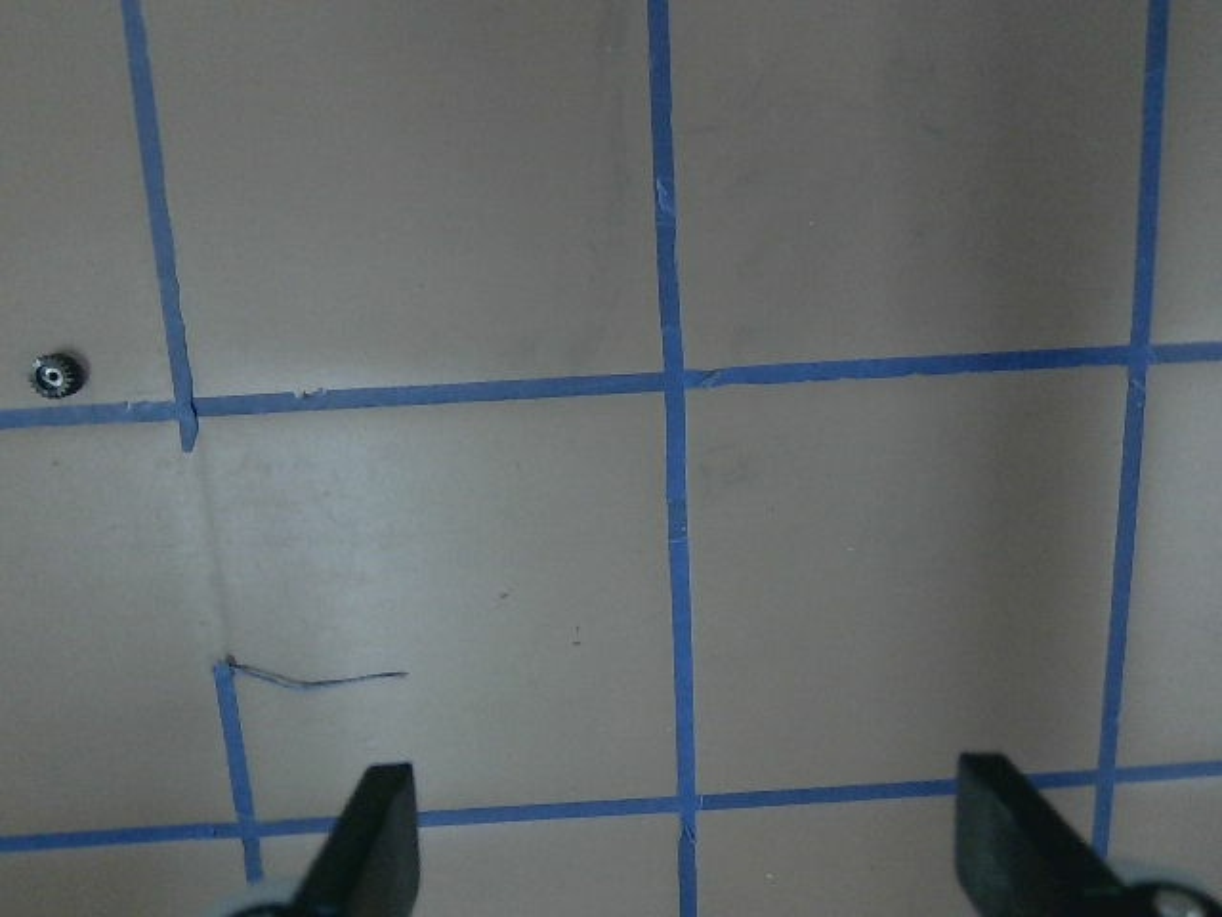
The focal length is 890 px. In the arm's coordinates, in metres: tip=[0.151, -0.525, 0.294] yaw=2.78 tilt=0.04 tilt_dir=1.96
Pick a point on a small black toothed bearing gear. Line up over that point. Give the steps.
Small black toothed bearing gear: at (58, 373)
Going straight down, the gripper lands at: (626, 494)
Gap right in the picture: about -0.279 m
Gap up in the picture: about 0.071 m
Picture right, in the arm's axes = (cos(yaw), sin(yaw)) = (cos(2.78), sin(2.78)) = (-0.935, 0.354)
Picture up, in the arm's axes = (-sin(yaw), cos(yaw)) = (-0.354, -0.935)
Move = gap right * picture right + gap up * picture up = -0.279 * (-0.935, 0.354) + 0.071 * (-0.354, -0.935) = (0.236, -0.165) m
Goal = tip + move = (0.151, -0.525) + (0.236, -0.165) = (0.387, -0.690) m
Length of the move = sqrt(0.236^2 + (-0.165)^2) = 0.288 m
Already lined up (within 0.02 m)? 0.288 >= 0.02, so no
